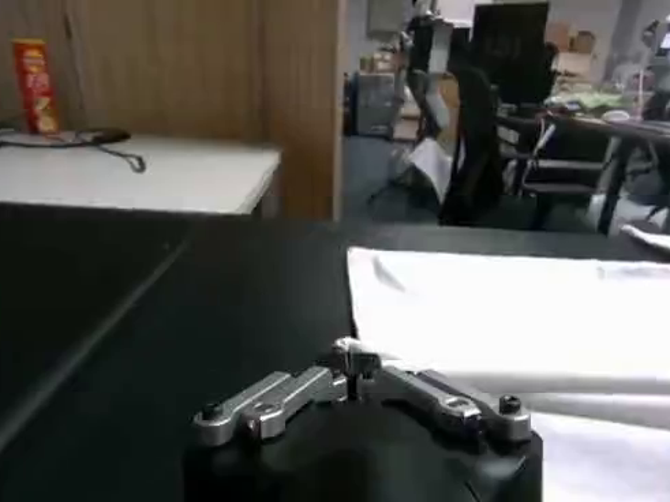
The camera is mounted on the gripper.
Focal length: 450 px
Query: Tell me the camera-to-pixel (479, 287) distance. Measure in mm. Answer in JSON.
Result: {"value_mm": 422}
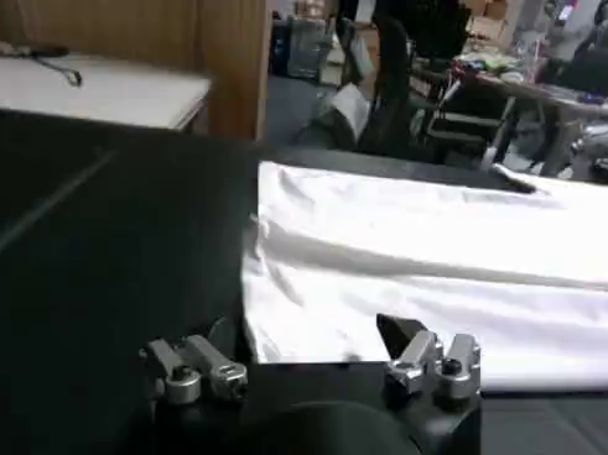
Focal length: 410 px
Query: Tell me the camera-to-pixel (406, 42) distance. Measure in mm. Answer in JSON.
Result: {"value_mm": 1487}
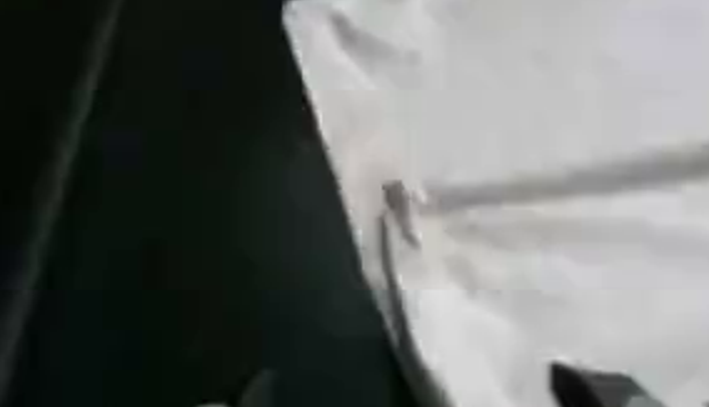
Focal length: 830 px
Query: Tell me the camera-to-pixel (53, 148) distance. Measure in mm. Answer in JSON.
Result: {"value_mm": 454}
